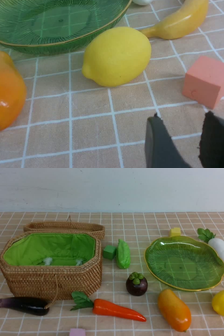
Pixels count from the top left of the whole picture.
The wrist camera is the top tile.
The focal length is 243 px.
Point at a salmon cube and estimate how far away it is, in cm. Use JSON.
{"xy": [208, 80], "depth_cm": 24.3}
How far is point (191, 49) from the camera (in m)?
0.324
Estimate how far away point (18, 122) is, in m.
0.283
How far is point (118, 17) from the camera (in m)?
0.344
